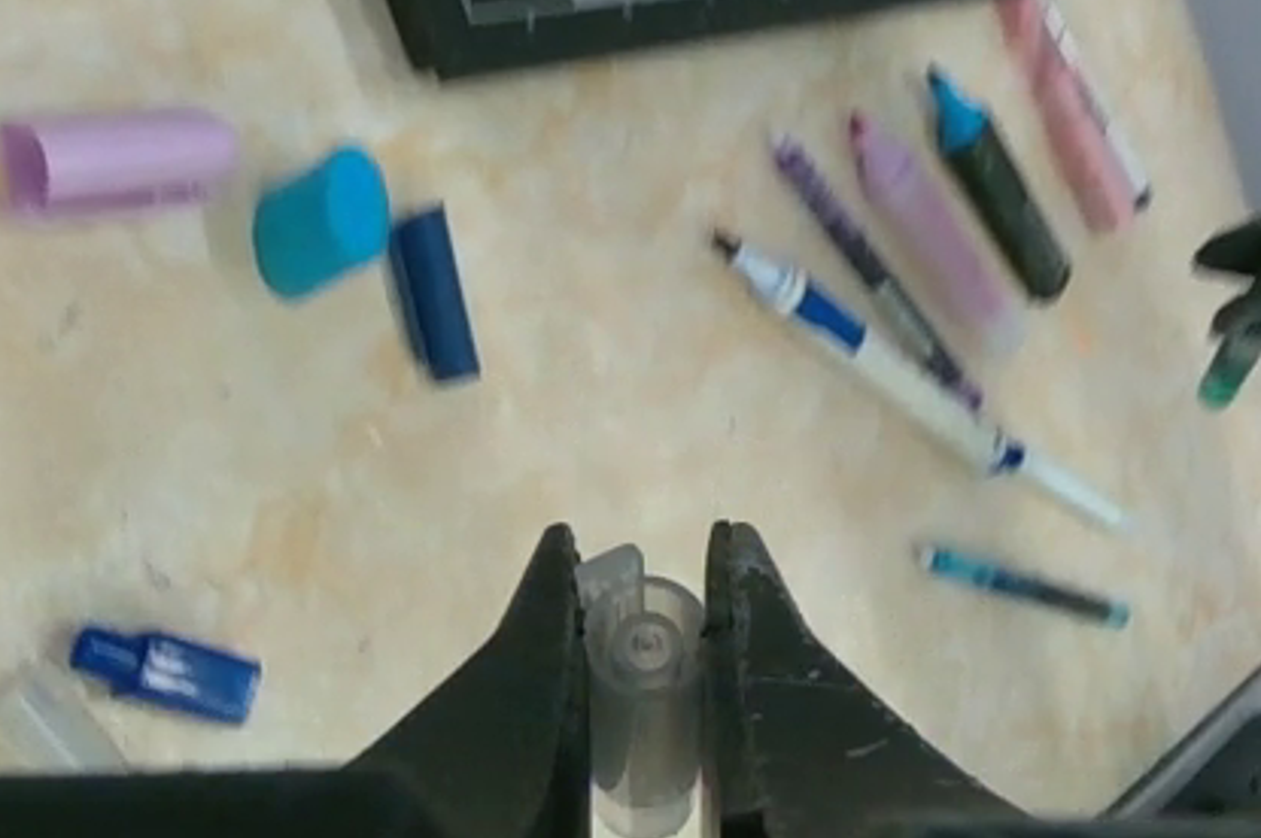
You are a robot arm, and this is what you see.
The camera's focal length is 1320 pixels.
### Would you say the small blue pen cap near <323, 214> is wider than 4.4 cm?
nope

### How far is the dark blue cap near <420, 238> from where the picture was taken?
30.2 cm

